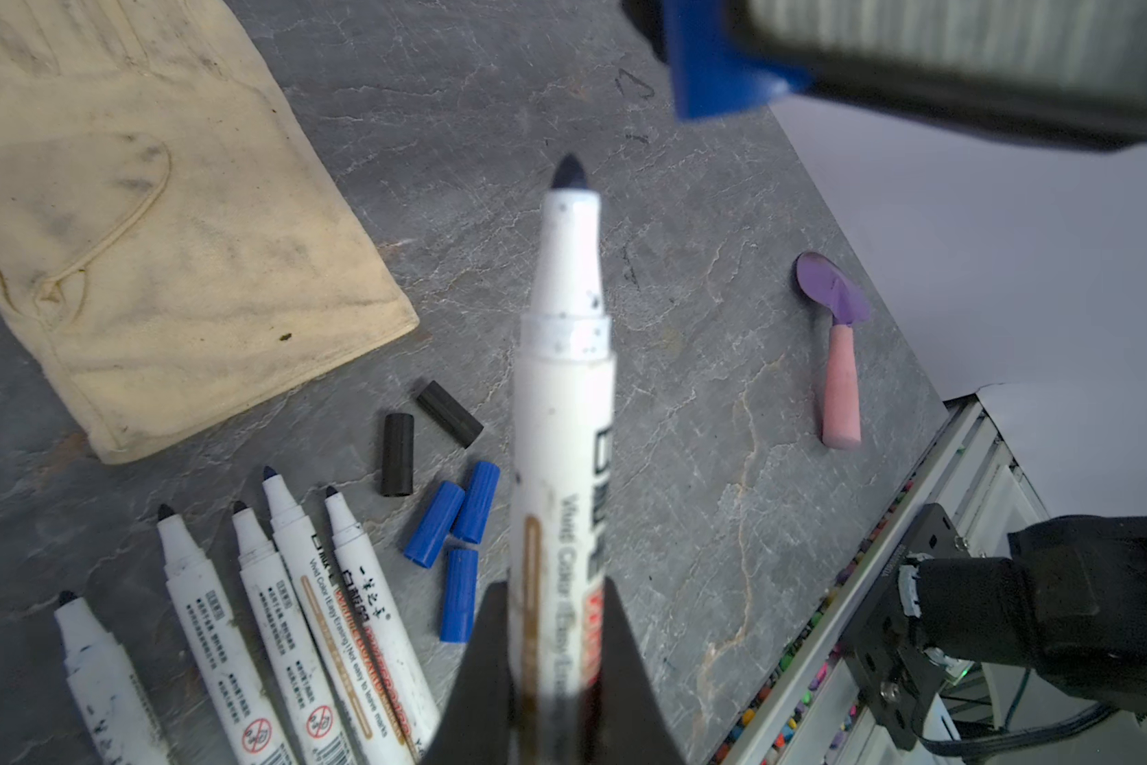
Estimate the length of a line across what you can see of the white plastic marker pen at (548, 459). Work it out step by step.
True span ≈ 1.2 cm
Edges: (513, 458), (610, 463)
Apparent span = √((610 - 513)² + (463 - 458)²) = 97 px
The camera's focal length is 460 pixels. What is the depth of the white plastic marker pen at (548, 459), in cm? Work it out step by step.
Depth = focal length × true span / apparent span = 460 × 1.2 / 97 = 5.7 cm
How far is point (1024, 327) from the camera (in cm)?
49.4
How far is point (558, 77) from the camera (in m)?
0.38
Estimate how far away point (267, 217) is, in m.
0.22
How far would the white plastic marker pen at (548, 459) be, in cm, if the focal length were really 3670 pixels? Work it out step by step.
Depth = focal length × true span / apparent span = 3670 × 1.2 / 97 = 45.4 cm
